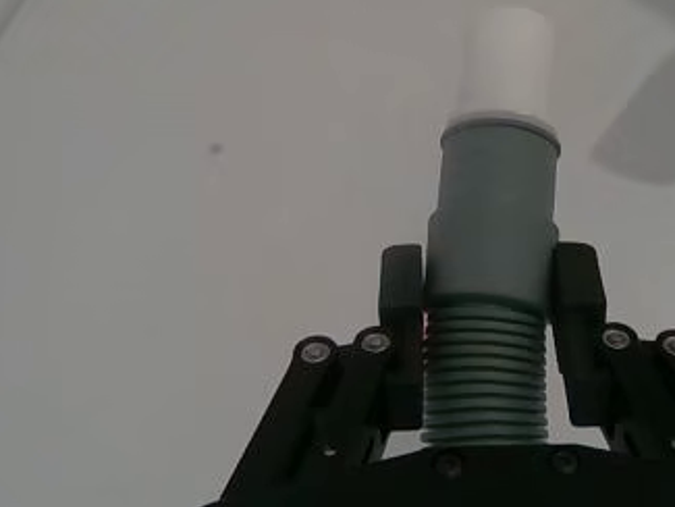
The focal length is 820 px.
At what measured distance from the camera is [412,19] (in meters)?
0.34

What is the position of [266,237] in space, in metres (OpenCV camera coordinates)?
(-0.026, -0.007, 0.324)

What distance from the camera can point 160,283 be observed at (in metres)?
0.34

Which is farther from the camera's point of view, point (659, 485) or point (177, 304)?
point (177, 304)

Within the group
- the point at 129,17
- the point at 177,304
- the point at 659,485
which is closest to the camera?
the point at 659,485

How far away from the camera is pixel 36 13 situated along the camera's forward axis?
0.45 metres

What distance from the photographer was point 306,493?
0.385ft

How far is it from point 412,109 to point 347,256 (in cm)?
6.5

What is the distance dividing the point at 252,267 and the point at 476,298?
0.556 feet

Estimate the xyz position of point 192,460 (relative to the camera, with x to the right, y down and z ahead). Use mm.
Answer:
(-48, 70, 297)

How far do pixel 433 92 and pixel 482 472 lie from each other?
223 mm

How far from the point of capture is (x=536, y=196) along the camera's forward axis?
16.8cm

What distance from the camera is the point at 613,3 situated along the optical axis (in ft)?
0.99

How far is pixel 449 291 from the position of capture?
0.16 meters

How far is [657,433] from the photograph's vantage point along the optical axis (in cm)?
13.5

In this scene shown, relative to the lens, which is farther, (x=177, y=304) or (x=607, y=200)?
(x=177, y=304)

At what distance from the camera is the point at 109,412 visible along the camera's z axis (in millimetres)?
321

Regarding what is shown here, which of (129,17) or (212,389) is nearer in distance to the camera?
(212,389)

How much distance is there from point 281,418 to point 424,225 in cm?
16.3

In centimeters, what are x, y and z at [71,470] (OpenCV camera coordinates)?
(-9.4, 7.7, 31.7)

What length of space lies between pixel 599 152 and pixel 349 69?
11.7 cm

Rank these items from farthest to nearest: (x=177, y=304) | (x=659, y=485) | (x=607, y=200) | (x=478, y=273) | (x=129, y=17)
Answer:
(x=129, y=17) → (x=177, y=304) → (x=607, y=200) → (x=478, y=273) → (x=659, y=485)

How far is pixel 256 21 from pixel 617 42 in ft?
0.56
